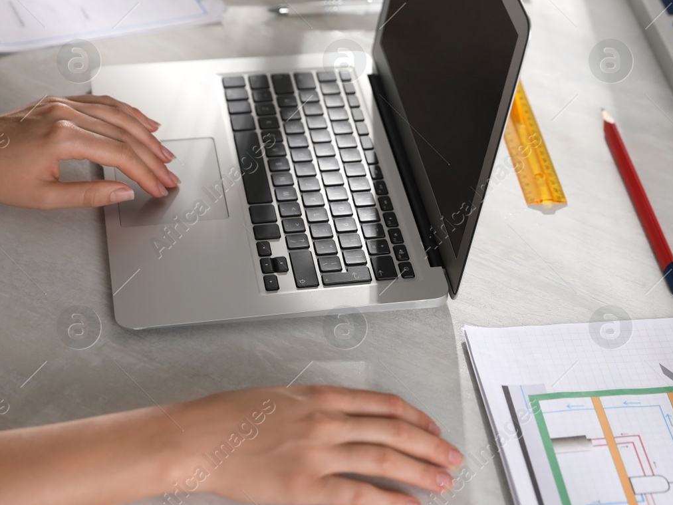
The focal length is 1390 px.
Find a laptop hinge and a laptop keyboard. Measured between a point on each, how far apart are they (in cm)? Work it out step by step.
Laptop hinge: at (406, 174), depth ≈ 133.5 cm
Laptop keyboard: at (312, 181), depth ≈ 132.5 cm
Offset across the image ≈ 8.9 cm
Depth offset = 133.5 - 132.5 = 1.0 cm
Distance = sqrt(offset across the image^2 + depth offset^2) = sqrt(8.9^2 + 1.0^2) = 9.0 cm
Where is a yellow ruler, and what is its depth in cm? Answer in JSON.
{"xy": [531, 157], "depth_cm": 142.7}
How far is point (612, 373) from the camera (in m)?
1.225
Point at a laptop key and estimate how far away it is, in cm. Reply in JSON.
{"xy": [253, 169], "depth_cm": 133.0}
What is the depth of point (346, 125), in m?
1.392
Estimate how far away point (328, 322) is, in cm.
123.9
